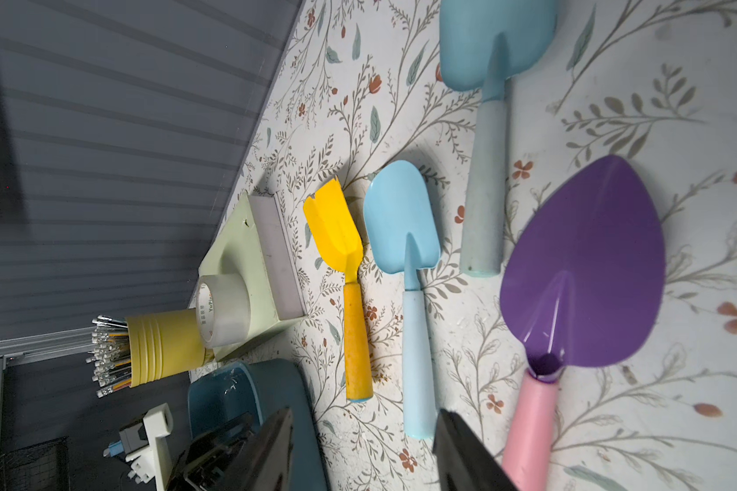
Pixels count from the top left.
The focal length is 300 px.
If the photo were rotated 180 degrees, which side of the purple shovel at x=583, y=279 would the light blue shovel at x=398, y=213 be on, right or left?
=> right
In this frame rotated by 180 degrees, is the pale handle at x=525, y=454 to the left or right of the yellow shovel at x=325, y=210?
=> left
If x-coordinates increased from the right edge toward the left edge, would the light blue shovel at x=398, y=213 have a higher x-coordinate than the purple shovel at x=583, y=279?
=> yes
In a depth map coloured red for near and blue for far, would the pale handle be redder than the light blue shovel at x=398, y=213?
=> yes
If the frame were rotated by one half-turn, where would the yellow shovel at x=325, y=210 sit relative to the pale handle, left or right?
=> right
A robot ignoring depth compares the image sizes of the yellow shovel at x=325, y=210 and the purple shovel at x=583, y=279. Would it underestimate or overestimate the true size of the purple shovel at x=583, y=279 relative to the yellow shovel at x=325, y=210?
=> overestimate
